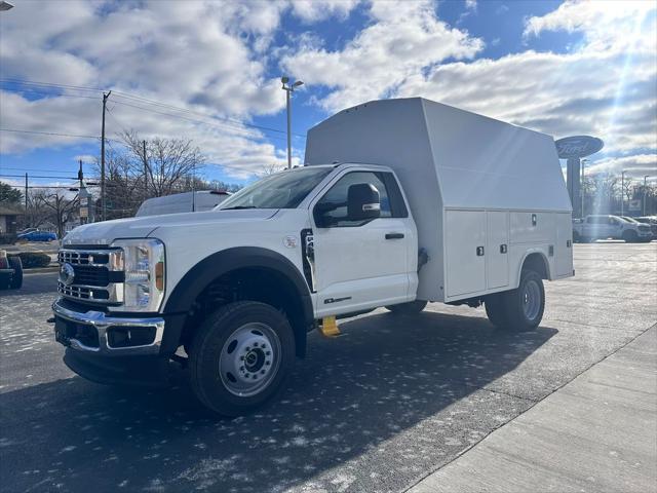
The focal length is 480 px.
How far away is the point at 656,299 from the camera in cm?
945

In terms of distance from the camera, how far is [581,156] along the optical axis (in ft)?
132

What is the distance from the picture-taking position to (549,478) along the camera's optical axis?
298 centimetres

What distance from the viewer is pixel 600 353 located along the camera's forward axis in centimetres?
571

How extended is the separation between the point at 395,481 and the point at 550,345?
404 centimetres

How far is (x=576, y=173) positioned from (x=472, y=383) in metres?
40.9

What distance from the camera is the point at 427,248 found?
5.52m

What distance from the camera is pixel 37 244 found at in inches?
2082

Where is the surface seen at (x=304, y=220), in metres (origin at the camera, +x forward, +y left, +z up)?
(4.45, 0.22, 0.24)

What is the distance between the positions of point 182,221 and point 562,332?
5.61 meters

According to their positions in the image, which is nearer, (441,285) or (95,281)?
(95,281)

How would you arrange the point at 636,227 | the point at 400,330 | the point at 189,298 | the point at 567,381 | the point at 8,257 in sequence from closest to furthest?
the point at 189,298, the point at 567,381, the point at 400,330, the point at 8,257, the point at 636,227

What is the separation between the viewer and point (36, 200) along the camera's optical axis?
78.8m

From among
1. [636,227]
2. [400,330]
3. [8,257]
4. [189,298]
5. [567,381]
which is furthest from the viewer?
[636,227]

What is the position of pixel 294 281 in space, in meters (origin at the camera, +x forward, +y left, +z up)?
(4.25, 0.30, -0.31)

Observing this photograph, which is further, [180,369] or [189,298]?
[180,369]

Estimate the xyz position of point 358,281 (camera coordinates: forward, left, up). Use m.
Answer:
(4.86, -0.30, -0.35)

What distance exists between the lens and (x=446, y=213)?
546 centimetres

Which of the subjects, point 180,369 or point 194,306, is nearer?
point 194,306

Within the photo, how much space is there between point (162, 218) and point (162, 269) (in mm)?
676

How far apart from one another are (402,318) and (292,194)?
416 centimetres

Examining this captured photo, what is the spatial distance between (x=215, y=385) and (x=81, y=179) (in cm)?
2511

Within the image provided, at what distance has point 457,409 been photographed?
4082mm
